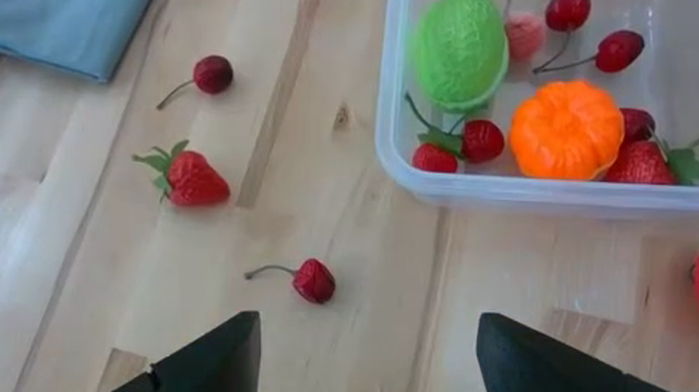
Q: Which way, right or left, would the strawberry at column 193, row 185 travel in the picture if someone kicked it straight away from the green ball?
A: left
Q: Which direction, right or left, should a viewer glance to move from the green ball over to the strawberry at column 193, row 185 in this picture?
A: left
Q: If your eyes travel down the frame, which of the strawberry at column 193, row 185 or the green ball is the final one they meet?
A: the strawberry
